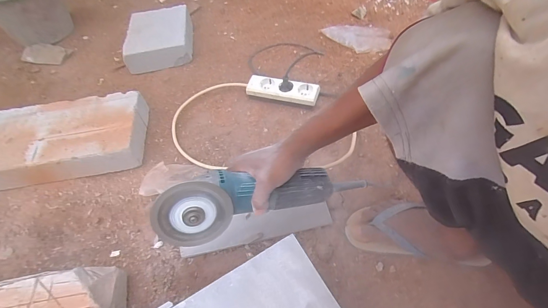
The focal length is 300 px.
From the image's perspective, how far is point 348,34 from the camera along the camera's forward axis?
0.949 meters

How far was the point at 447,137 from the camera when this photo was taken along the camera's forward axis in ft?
0.834

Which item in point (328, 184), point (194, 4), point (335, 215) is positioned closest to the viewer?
point (328, 184)

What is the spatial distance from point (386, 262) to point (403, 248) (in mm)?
43

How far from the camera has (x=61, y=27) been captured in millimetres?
1076

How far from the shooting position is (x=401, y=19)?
1.070 meters

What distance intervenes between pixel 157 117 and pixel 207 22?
1.642 ft

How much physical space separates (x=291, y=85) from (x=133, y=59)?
51.0cm

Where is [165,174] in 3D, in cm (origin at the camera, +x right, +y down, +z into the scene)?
(-24.4, 4.7, 67.4)

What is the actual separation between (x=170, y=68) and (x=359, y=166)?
656 mm

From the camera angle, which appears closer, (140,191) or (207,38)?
(140,191)

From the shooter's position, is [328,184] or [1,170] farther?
[1,170]

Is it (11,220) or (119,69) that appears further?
(119,69)

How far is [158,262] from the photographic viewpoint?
0.593m

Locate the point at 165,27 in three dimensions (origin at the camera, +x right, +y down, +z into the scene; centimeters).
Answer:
(-35.0, -40.6, 96.5)

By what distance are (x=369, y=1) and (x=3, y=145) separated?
1.226 m

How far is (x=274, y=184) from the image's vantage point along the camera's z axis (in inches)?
16.83

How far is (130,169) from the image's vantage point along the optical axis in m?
0.717

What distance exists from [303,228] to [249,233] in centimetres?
10.9

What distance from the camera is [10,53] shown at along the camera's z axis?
3.459 feet

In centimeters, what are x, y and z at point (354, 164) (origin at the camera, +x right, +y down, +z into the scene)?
(18.6, 2.5, 69.3)

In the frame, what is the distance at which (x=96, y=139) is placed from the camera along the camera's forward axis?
0.679 m

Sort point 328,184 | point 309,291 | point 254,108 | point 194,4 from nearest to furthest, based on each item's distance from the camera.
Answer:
point 309,291
point 328,184
point 254,108
point 194,4
